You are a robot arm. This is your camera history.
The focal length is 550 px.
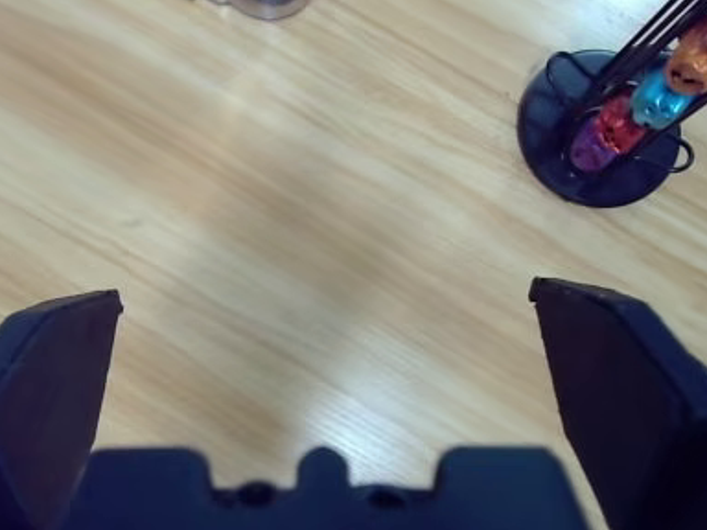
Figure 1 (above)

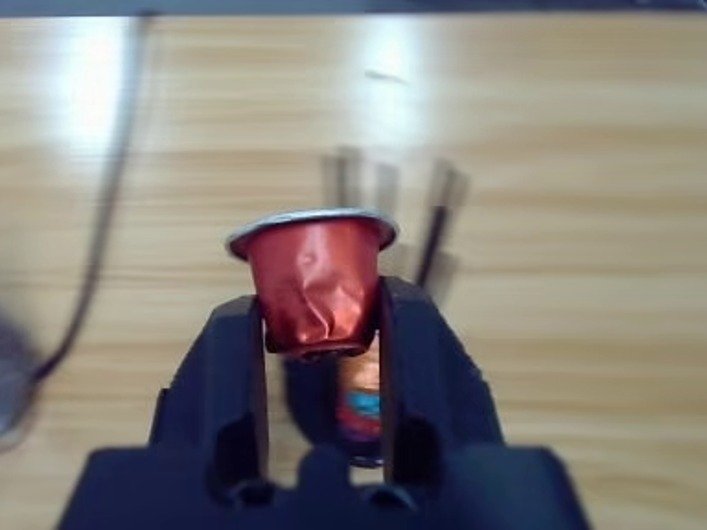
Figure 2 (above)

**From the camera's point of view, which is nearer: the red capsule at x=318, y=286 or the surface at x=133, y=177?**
the red capsule at x=318, y=286

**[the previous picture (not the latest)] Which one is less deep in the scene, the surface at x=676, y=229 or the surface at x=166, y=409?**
the surface at x=166, y=409

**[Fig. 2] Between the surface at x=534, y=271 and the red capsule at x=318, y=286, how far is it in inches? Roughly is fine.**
13 inches

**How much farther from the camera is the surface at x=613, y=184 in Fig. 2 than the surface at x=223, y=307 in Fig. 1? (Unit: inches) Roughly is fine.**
4 inches

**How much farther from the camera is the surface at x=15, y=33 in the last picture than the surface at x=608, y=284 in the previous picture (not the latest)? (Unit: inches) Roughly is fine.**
5 inches

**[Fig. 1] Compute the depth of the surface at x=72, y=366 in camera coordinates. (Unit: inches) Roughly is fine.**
4 inches

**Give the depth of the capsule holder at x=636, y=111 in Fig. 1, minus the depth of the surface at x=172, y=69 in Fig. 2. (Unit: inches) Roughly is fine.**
-8 inches

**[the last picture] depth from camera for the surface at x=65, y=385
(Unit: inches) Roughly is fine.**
14 inches

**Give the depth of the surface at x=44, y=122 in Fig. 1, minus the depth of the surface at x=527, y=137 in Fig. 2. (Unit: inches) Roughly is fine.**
-5 inches

